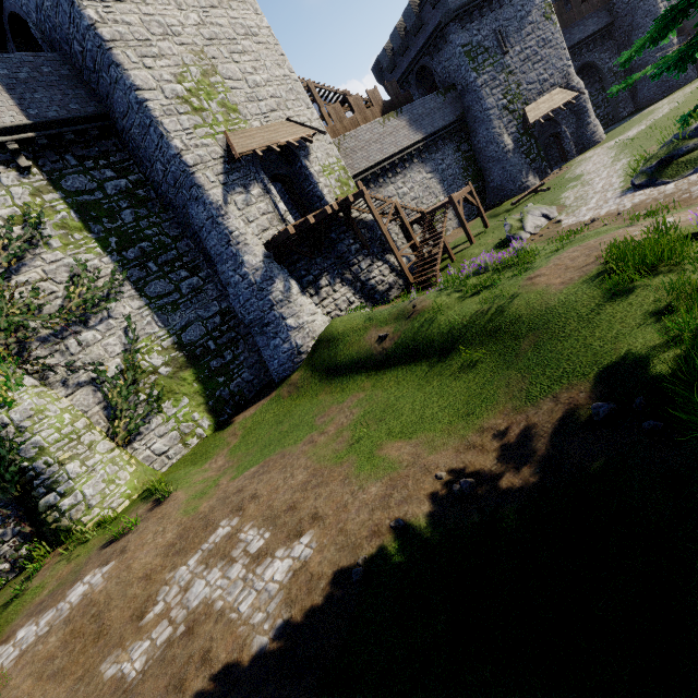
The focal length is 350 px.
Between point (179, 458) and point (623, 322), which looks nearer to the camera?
point (623, 322)

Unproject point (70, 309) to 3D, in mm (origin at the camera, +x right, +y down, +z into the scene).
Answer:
(-10504, -1501, 13156)

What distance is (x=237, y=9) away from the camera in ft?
57.5

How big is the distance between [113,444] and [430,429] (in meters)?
12.2

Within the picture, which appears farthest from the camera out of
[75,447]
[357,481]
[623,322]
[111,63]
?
[111,63]

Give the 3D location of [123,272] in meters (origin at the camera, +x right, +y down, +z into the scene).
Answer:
(-9.50, -3.24, 14.72)

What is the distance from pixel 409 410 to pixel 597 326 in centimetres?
471

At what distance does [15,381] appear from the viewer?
11.5 metres

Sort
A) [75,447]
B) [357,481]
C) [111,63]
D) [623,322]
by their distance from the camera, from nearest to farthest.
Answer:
[623,322] < [357,481] < [75,447] < [111,63]

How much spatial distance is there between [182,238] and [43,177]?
5.24 meters

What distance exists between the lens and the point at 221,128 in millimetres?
15797

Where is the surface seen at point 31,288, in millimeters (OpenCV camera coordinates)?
(-11422, -2175, 12539)

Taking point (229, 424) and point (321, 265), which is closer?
point (229, 424)

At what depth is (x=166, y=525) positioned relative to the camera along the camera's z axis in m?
9.92

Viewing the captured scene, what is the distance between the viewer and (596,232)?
11562 mm

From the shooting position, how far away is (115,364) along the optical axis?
14.1 meters

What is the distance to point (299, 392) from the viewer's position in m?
15.1

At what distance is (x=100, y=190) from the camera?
585 inches

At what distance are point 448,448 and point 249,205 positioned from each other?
46.0ft

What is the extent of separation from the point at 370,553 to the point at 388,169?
2618cm

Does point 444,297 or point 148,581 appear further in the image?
point 444,297

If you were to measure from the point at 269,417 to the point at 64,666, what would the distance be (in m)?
8.92

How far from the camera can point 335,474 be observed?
8578 mm
